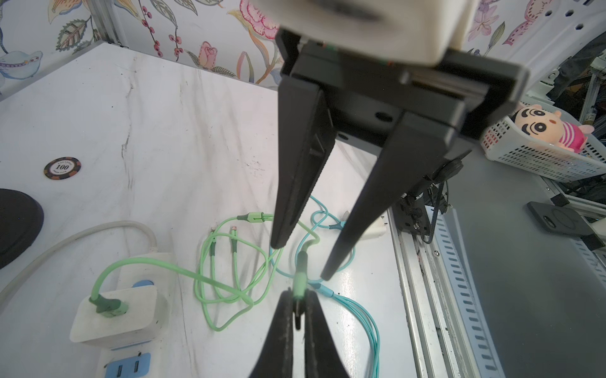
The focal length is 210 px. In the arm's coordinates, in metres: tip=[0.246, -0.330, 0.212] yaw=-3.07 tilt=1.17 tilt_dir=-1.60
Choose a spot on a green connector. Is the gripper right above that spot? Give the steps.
Green connector: pixel (300, 284)
Spot straight below the gripper: (263, 346)
Gap right in the image: about 0.000 m
Gap up in the image: about 0.007 m
Image right, in the arm's axes = (cos(yaw), sin(yaw)) = (cos(-3.07), sin(-3.07)) = (-0.997, -0.072)
Image up, in the arm's axes = (-sin(yaw), cos(yaw)) = (0.072, -0.997)
Move = gap right * image right + gap up * image up = 0.000 * (-0.997, -0.072) + 0.007 * (0.072, -0.997) = (0.001, -0.007) m
Target = tip + move = (0.246, -0.330) + (0.001, -0.007) = (0.247, -0.337) m
Distance to move = sqrt(0.001^2 + (-0.007)^2) = 0.007 m
Lined up (within 0.02 m)? 0.007 < 0.02, so yes
